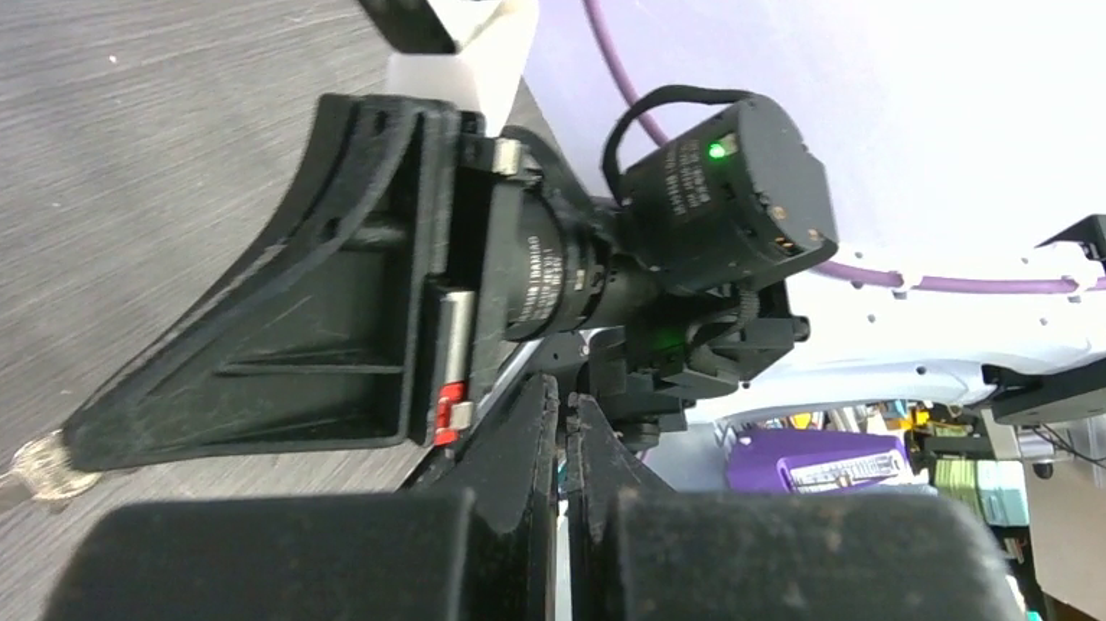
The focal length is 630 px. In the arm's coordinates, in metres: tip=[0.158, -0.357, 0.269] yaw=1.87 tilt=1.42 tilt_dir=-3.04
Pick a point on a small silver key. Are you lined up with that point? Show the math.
Small silver key: at (41, 480)
Where the gripper would land if lowered vertically: (397, 447)
Error right in the image ~ -0.074 m
Error up in the image ~ -0.018 m
Image right, in the arm's axes = (cos(yaw), sin(yaw)) = (cos(1.87), sin(1.87)) = (-0.295, 0.956)
Image up, in the arm's axes = (-sin(yaw), cos(yaw)) = (-0.956, -0.295)
Move = error right * image right + error up * image up = -0.074 * (-0.295, 0.956) + (-0.018) * (-0.956, -0.295) = (0.039, -0.065) m
Target = tip + move = (0.158, -0.357) + (0.039, -0.065) = (0.197, -0.422) m
Distance to move = sqrt(0.039**2 + (-0.065)**2) = 0.076 m
Lined up (within 0.02 m)? 0.076 >= 0.02, so no
